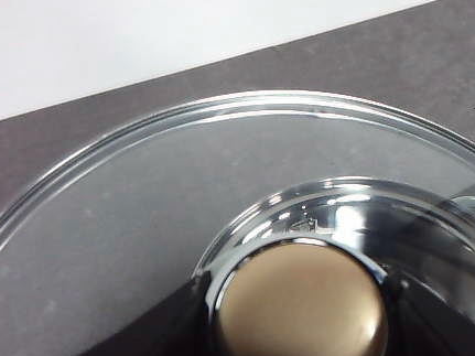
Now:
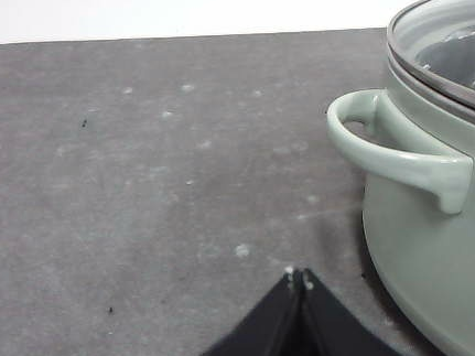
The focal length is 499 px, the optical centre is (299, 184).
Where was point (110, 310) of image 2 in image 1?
out of view
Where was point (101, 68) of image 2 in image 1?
out of view
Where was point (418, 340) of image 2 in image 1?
out of view
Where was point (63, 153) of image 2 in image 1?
out of view
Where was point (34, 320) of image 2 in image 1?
out of view
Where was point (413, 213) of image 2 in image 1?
out of view
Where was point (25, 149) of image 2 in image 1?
out of view
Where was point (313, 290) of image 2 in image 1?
on the gripper
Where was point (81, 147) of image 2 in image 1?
out of view
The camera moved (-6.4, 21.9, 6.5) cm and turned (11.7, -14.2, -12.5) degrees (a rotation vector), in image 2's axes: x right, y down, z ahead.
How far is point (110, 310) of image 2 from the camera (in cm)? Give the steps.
Match in image 1: out of view, so can't triangulate
Estimated depth ≈ 28.3 cm
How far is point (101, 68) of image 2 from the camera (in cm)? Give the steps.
Match in image 1: out of view, so can't triangulate
Estimated depth ≈ 60.6 cm
